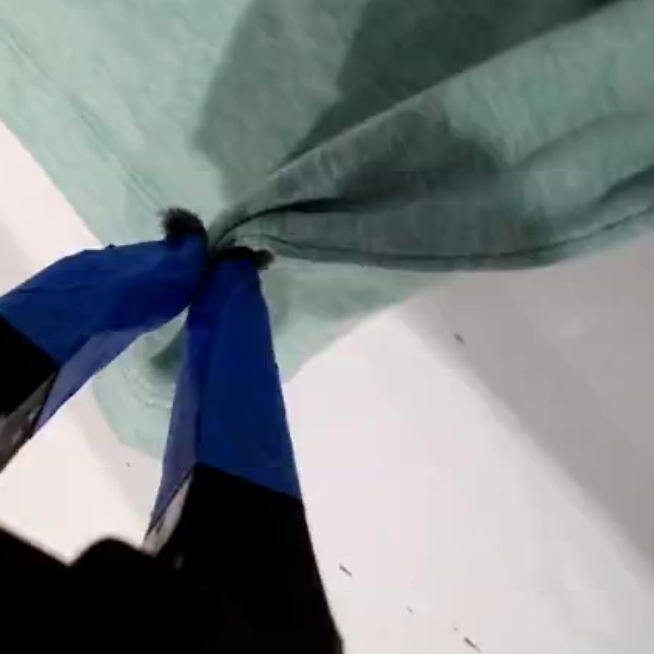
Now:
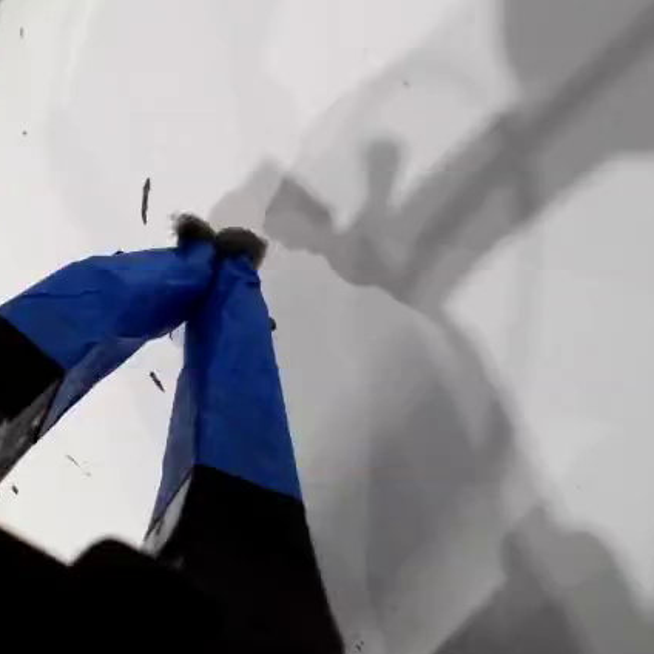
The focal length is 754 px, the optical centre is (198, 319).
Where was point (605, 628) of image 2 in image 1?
out of view
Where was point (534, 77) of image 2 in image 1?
out of view
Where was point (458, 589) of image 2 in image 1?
out of view
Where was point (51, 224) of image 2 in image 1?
[484, 444]
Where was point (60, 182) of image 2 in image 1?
[502, 405]
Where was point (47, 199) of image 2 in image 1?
[477, 418]
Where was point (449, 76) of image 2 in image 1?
out of view
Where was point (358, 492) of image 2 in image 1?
out of view
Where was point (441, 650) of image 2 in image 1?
out of view
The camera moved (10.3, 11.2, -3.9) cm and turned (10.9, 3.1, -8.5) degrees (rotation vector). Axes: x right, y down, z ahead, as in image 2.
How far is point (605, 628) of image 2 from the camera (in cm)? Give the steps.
Same point in image 1: out of view, so can't triangulate
Estimated depth ≈ 16.2 cm
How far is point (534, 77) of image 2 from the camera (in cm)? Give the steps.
Same point in image 1: out of view, so can't triangulate
Estimated depth ≈ 15.1 cm
